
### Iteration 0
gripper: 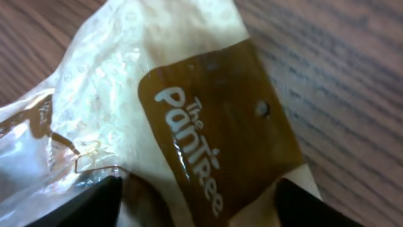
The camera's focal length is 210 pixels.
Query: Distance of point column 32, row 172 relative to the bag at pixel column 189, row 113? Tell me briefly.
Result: roughly 91 millimeters
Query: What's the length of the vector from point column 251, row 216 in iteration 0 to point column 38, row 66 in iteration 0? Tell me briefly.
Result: Approximately 141 millimeters.

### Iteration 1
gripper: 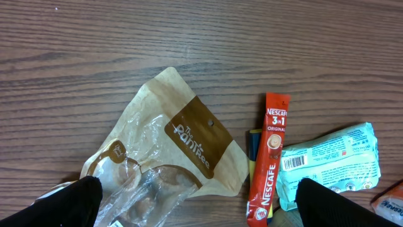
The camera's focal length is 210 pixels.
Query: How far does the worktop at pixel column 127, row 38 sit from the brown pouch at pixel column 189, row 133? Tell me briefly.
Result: approx 124 millimeters
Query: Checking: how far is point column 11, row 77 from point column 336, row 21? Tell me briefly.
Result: Estimated: 370 millimeters.
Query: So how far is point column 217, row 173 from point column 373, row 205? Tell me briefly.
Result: 237 millimeters
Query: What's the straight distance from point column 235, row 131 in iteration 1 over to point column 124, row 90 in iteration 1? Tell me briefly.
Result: Around 136 millimeters.
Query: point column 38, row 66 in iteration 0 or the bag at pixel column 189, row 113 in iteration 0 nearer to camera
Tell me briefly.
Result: The bag at pixel column 189, row 113 in iteration 0 is closest.
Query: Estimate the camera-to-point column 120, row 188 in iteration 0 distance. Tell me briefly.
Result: About 95 millimeters from the camera.
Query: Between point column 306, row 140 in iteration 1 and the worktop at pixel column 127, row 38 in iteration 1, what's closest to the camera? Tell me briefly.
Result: The worktop at pixel column 127, row 38 in iteration 1, by the look of it.
